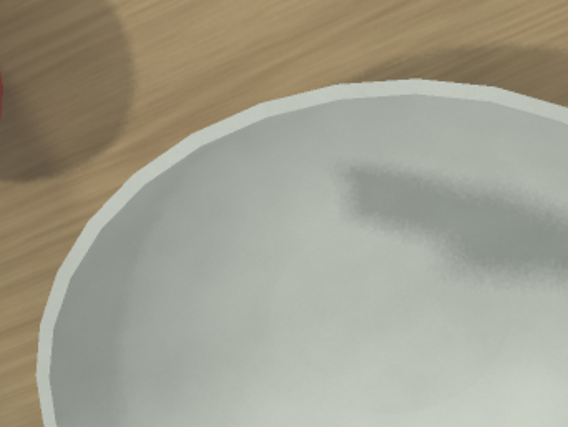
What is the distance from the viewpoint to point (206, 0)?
0.193m

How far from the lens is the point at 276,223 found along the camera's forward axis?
0.213 m

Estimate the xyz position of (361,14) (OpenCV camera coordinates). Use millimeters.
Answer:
(19, -48, 191)

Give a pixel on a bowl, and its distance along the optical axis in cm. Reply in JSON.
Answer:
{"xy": [394, 356], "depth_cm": 23.3}

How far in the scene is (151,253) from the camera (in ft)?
0.655

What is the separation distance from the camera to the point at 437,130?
18.3cm

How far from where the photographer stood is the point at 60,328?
7.30 inches

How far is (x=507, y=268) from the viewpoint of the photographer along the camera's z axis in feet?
0.707

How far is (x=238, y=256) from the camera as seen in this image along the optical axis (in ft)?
0.715

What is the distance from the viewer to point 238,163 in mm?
186
